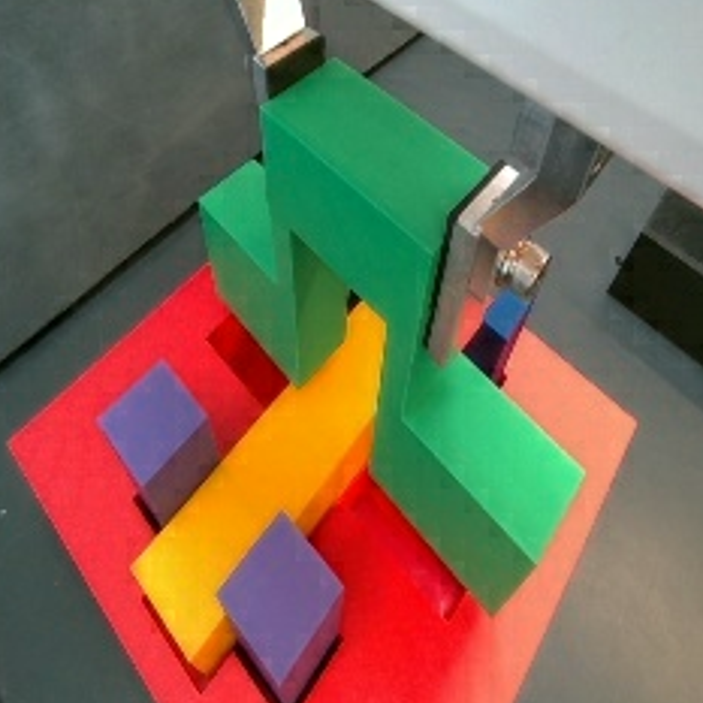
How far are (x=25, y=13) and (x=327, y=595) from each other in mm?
337

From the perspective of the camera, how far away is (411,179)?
12.5cm

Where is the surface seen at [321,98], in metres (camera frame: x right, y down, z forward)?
(-0.009, -0.057, 0.141)

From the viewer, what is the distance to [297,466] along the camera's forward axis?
0.20 metres

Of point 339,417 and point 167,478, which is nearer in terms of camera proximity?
point 167,478

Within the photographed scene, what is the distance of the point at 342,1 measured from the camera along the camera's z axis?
445mm

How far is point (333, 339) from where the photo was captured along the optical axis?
0.21m

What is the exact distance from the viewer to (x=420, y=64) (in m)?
0.49

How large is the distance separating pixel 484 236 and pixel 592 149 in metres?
0.03

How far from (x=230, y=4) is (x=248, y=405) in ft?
0.48

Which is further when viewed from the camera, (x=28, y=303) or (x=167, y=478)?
(x=28, y=303)

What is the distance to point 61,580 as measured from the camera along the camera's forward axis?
0.25 meters

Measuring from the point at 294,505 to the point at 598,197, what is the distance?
0.36 meters

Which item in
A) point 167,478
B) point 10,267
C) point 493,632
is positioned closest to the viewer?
point 167,478

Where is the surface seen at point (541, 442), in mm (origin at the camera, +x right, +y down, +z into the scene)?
(62, 22, 156)

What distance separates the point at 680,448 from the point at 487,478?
9.27 inches

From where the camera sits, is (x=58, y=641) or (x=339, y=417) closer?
(x=339, y=417)

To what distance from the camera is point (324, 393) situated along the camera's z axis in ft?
0.71

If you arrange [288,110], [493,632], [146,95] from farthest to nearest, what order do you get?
1. [146,95]
2. [493,632]
3. [288,110]

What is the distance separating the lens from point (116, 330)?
323 mm

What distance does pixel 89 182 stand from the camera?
326 millimetres

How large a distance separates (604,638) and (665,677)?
30 mm

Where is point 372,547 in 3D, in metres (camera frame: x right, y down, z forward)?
(0.009, 0.067, 0.215)
